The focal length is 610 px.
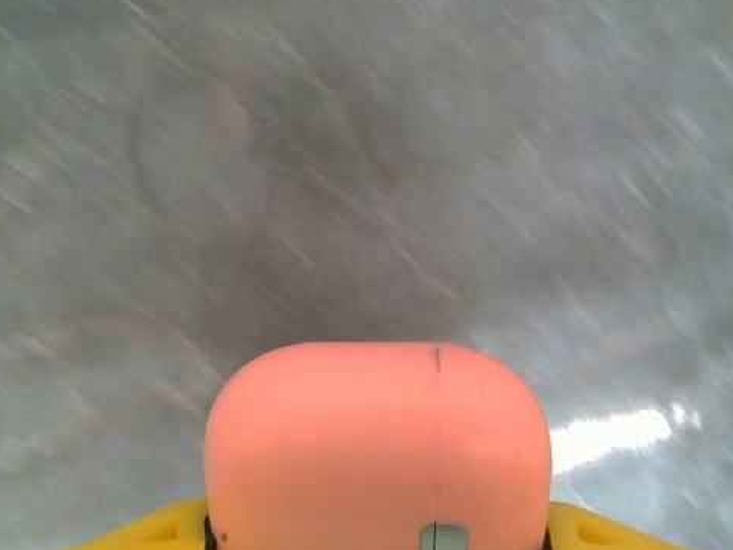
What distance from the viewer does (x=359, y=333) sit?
0.408ft

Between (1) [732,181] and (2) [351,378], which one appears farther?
(1) [732,181]

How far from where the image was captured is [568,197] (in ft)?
0.397

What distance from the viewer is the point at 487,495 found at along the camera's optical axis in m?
0.068

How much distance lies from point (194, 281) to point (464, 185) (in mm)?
56

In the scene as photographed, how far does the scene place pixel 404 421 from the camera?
2.70 inches

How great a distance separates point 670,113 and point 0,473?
0.155 meters

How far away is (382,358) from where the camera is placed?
7.4 cm

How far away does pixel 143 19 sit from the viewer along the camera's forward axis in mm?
109

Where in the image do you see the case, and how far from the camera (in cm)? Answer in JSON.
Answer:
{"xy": [378, 481], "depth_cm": 6.8}

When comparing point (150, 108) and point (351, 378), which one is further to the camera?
point (150, 108)

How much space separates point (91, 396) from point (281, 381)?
0.070 metres

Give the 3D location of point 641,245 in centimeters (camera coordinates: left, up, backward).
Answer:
(-5.6, 0.6, -12.4)

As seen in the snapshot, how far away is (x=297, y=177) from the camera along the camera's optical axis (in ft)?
0.382

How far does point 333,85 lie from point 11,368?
0.085 m

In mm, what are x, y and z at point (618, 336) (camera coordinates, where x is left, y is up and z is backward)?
(-54, -13, -128)

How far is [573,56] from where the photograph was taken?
115 mm

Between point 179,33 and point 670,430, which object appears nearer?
point 179,33
